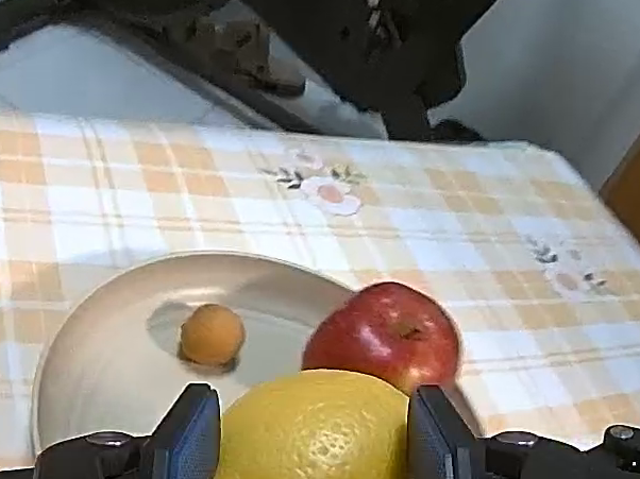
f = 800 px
**If someone behind the camera can't find the small orange fruit @ column 211, row 335, should I say check to the right or left of the red apple? Return JSON.**
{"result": "left"}

**Which way, right or left in the image, would the small orange fruit @ column 211, row 335 be shoved if the red apple were pushed straight into it? Return JSON.**
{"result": "left"}

